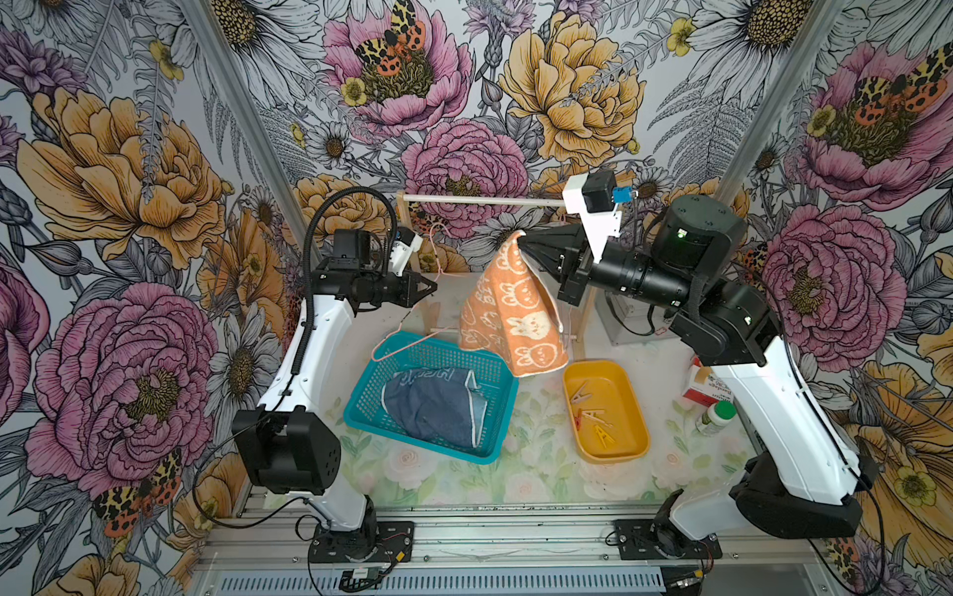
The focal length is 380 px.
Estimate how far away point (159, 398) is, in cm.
65.0
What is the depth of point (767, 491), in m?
0.451
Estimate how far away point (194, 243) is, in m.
0.725
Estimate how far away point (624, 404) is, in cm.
93.6
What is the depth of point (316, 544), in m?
0.747
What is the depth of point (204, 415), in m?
0.754
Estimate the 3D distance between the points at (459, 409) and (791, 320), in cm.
76.8
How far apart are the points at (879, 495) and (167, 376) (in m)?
1.257
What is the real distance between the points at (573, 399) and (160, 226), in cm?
90.6
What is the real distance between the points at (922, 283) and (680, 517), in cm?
52.6
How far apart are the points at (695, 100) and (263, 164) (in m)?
1.048
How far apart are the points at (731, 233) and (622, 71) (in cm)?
66.7
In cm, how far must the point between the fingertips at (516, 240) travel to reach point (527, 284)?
6.4
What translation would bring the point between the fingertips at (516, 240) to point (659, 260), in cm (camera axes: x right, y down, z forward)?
14.0, 3.8, -8.9
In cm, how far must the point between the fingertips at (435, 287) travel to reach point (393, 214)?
18.3
